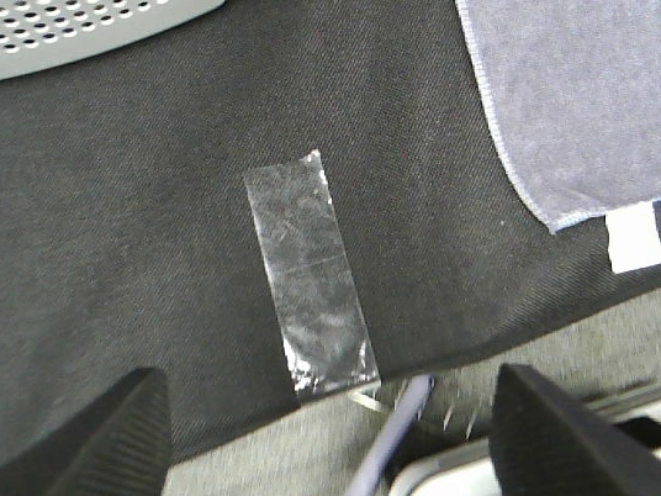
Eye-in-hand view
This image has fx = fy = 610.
### how far ahead of the gripper tips is the greyish-lavender towel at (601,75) along its axis
Looks like 26 cm.

### Would a move to the left bring the gripper in line with the grey perforated basket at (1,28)? Reply YES or NO.
YES

### how much to move the arm left or right and up or down so it lines up with the greyish-lavender towel
16 cm to the right and 4 cm up to line up with the greyish-lavender towel.

### In the direction the gripper is pointing, how far off is the grey perforated basket?
22 cm forward.

